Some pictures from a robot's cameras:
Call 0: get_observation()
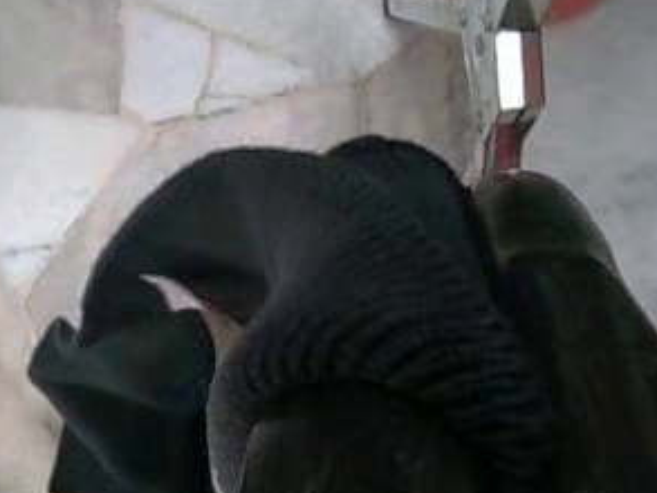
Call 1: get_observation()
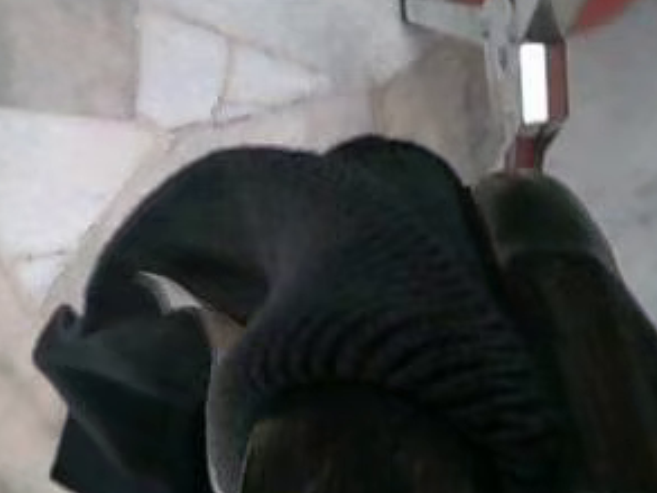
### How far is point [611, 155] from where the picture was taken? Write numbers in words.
twenty-nine inches

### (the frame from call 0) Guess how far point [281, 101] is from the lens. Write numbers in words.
thirty inches

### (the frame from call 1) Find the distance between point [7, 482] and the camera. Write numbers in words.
twenty-seven inches

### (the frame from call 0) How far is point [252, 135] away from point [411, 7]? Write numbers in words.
six inches

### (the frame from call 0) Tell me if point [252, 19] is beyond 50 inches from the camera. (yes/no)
no

